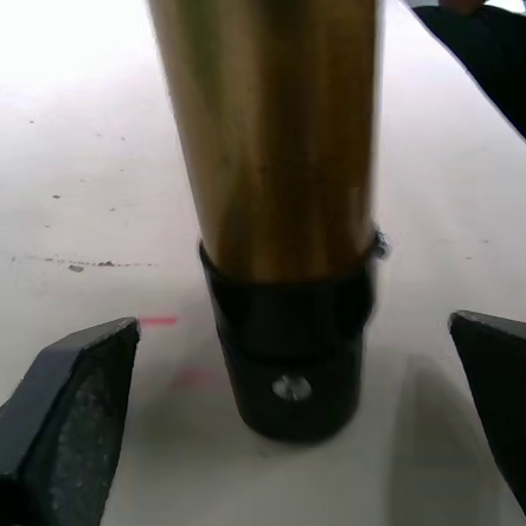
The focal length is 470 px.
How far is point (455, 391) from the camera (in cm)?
10.3
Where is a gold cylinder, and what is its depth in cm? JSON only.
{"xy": [270, 77], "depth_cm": 5.3}
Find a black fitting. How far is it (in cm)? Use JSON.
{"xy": [292, 342], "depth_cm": 7.5}
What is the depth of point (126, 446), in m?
0.093
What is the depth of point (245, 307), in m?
0.073
